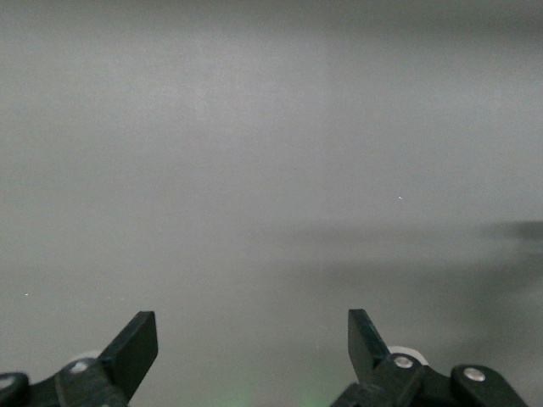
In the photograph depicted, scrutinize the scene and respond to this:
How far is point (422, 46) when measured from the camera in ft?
1.764

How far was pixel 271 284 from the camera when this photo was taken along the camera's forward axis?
619mm

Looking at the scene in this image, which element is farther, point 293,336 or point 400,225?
point 293,336

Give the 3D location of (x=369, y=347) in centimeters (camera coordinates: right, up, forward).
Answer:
(3.4, -5.0, 11.7)

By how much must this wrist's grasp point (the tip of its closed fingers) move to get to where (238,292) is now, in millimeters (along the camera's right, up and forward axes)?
(-57, -101, 460)

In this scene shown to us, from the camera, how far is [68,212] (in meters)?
0.599

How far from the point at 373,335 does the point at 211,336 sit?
57.8 centimetres

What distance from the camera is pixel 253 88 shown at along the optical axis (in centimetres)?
55.4

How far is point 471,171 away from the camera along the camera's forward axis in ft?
1.886

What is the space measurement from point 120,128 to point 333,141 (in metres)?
0.369

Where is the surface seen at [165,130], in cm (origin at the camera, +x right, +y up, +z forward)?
(-18.9, 13.4, 56.9)

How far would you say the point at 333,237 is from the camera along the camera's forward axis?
60.1 cm

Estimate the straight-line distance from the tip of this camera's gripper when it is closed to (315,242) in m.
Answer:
0.447

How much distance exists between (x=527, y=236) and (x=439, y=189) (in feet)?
0.622

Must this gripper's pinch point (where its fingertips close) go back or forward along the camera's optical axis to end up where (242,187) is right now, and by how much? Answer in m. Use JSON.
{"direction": "forward", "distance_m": 0.422}

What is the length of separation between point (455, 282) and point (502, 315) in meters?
0.118

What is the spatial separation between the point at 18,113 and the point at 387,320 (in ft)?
2.515

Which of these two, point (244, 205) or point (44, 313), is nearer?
point (244, 205)

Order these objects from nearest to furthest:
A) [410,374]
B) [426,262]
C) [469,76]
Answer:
[410,374] → [469,76] → [426,262]

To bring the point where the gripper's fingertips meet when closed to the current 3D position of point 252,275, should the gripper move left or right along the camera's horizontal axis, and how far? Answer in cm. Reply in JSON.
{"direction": "left", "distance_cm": 3.0}

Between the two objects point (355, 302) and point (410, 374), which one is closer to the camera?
point (410, 374)

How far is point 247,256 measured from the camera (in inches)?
24.00

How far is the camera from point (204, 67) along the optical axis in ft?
1.801

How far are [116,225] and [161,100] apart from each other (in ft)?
0.789

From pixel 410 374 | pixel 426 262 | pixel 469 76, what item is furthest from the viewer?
pixel 426 262

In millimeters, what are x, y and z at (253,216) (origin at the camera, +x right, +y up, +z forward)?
(-38, -17, 595)

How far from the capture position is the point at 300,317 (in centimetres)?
63.1
